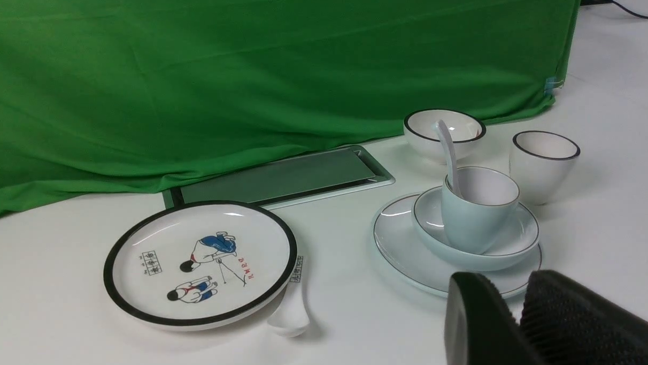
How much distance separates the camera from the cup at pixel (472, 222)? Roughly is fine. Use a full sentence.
Relative to the camera, the cup at pixel (472, 222) sits at a depth of 19 inches.
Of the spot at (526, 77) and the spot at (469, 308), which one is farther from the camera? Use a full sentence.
Measured from the camera, the farther of the spot at (469, 308) and the spot at (526, 77) is the spot at (526, 77).
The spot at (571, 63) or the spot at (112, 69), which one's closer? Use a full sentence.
Weighing the spot at (112, 69) against the spot at (571, 63) for camera distance, the nearer is the spot at (112, 69).
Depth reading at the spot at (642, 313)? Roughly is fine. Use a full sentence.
The distance from the camera to the spot at (642, 313) comes out to 18 inches.
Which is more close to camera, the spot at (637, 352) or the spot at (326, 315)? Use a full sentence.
Out of the spot at (637, 352) and the spot at (326, 315), closest to the camera is the spot at (637, 352).
